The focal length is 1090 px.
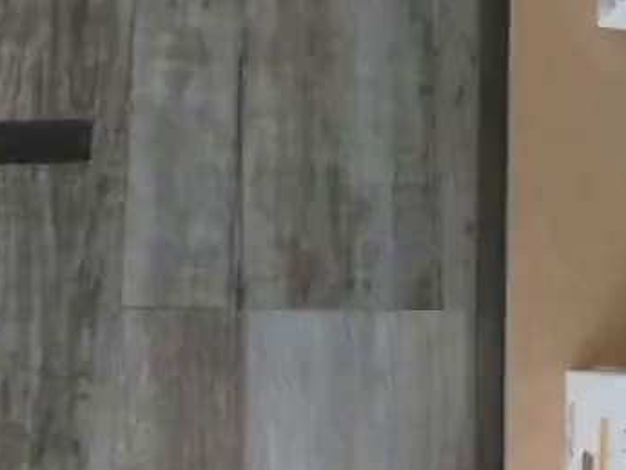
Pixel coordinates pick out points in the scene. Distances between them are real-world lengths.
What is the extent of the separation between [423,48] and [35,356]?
8.28 inches

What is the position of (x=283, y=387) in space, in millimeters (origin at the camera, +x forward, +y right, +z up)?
(459, -12, -63)

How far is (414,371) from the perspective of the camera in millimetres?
459

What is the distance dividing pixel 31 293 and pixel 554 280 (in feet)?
0.713

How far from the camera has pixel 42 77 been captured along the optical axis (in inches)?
18.73

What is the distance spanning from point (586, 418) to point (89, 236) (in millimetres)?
224

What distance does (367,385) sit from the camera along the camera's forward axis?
45.8cm

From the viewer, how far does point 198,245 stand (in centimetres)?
46.6

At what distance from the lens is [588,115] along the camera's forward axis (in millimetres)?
396

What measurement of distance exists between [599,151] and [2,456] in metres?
0.267

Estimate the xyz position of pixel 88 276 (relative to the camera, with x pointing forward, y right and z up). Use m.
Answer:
(0.465, -0.094, -0.017)

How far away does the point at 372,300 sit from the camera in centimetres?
46.3

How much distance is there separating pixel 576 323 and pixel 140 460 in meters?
0.187

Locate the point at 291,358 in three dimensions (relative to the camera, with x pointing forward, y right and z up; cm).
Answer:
(46.0, -0.9, -5.2)

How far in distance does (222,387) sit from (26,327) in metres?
0.085

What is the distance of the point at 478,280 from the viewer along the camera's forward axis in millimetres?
462

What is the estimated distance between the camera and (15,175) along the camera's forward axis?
0.471 m

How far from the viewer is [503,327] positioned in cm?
45.8
